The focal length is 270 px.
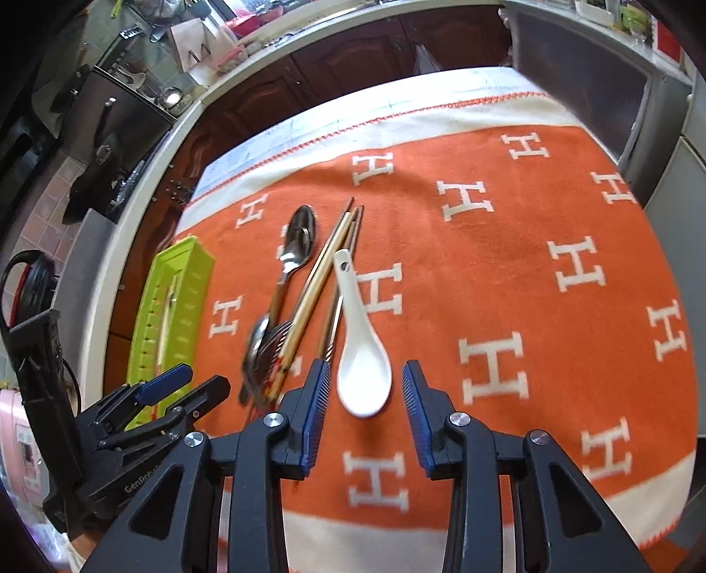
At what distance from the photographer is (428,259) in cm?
20.5

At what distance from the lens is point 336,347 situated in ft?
0.68

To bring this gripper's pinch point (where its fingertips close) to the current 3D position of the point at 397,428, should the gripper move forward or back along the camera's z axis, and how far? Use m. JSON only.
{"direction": "forward", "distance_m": 0.040}

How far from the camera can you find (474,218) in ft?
0.65

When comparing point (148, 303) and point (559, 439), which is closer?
point (559, 439)

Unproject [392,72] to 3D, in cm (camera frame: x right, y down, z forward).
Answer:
(8.6, -74.5, 63.4)

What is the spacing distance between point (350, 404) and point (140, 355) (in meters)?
0.32

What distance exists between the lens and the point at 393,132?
0.887ft

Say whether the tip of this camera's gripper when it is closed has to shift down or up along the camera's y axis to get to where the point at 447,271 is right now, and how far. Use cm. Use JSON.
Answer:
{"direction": "up", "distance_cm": 6.1}

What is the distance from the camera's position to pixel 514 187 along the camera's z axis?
0.637 feet

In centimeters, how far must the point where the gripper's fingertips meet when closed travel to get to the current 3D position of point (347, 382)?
6.1

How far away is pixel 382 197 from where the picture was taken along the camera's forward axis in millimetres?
242

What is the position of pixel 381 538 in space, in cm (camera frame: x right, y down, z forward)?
(1.2, 16.8, 14.1)

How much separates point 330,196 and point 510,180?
0.18m

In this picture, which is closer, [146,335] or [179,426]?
[179,426]

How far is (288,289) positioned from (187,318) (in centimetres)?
13.9

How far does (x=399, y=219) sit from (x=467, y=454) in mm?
201

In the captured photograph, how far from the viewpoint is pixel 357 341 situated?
0.639 ft

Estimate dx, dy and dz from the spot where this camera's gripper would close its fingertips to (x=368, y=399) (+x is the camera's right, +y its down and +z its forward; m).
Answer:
(0.001, 0.028, 0.048)

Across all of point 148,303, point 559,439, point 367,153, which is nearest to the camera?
point 559,439

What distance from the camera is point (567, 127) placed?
0.19 meters

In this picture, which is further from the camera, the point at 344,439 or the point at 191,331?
the point at 191,331

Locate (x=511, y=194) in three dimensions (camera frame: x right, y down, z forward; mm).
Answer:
(124, -94, 193)

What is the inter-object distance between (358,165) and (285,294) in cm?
15.5

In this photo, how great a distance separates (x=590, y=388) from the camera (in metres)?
0.13

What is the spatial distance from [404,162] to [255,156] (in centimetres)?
28.5

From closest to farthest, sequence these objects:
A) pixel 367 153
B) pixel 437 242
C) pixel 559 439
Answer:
pixel 559 439
pixel 437 242
pixel 367 153
